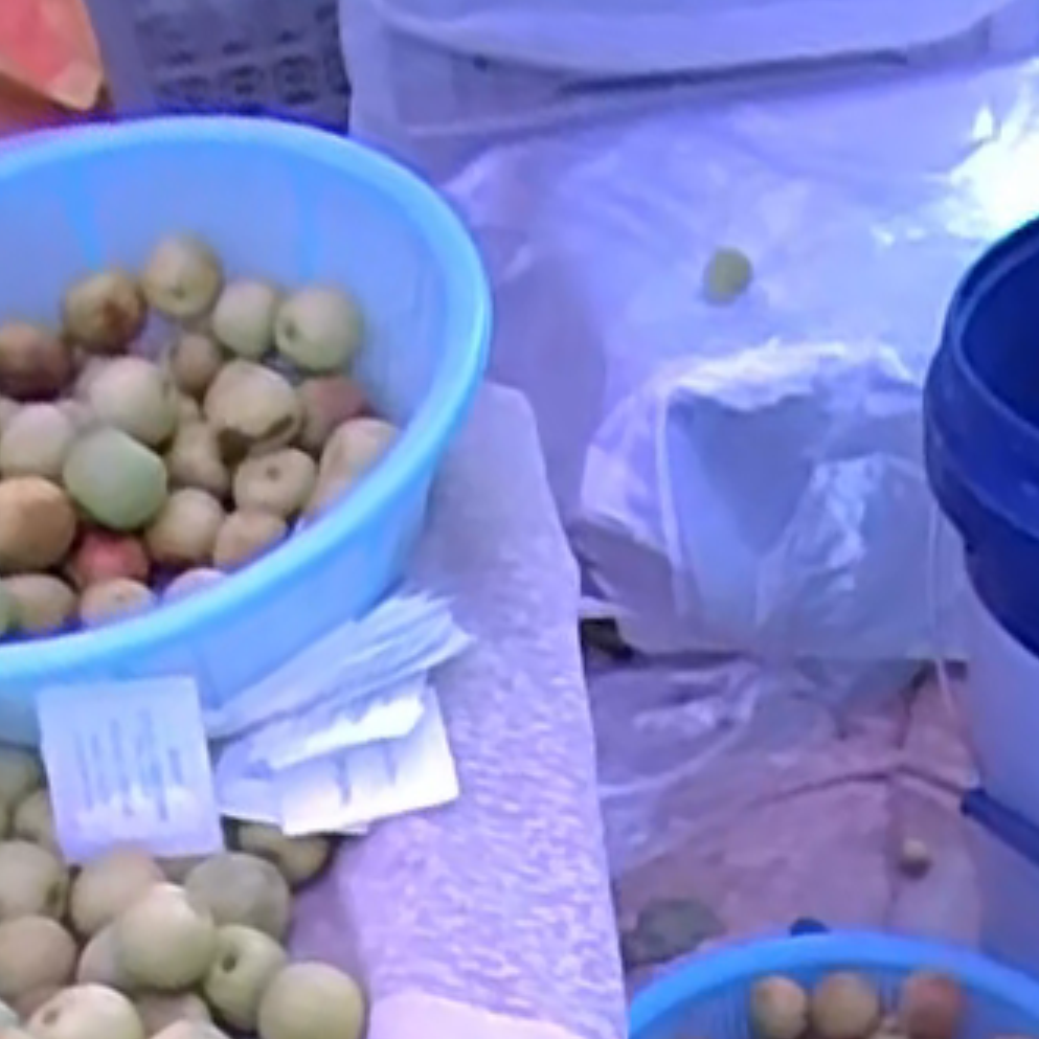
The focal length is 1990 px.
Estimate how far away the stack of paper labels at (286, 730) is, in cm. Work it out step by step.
Opposite edges: (41, 758), (472, 639)
Real span ≈ 13.6 cm
Span in the image = √((472 − 41)² + (758 − 639)²) = 447 px
Depth = focal length × real span ÷ span in the image = 1990 × 13.6 ÷ 447 = 60.5 cm
